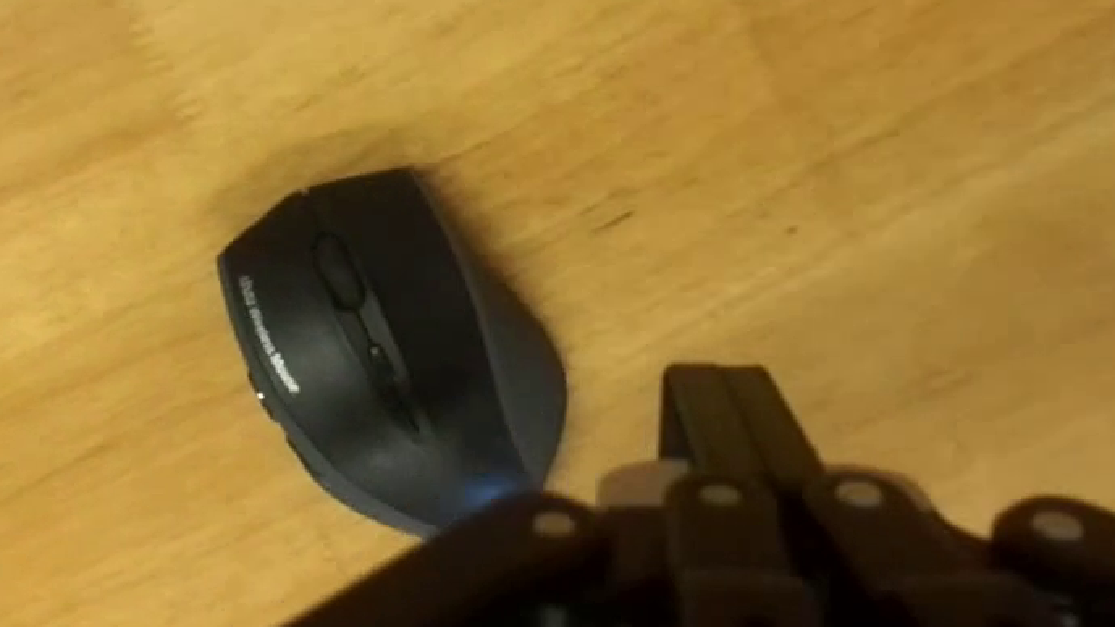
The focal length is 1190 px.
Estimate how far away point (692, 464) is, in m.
0.138
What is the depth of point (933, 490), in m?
0.345
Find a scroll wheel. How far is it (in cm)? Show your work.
Position in the image: (330, 254)
Edge pixels: (321, 236), (354, 308)
Size in pixels = √((354 − 321)² + (308 − 236)²) = 79 px
Actual size ≈ 1.9 cm
Depth = focal length × actual size / size in pixels = 1190 × 1.9 / 79 = 28.6 cm
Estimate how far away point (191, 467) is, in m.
0.314
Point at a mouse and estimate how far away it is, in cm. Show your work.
Position in the image: (395, 343)
Edge pixels: (289, 442), (495, 275)
Size in pixels = √((495 − 289)² + (442 − 275)²) = 265 px
Actual size ≈ 6.5 cm
Depth = focal length × actual size / size in pixels = 1190 × 6.5 / 265 = 29.2 cm
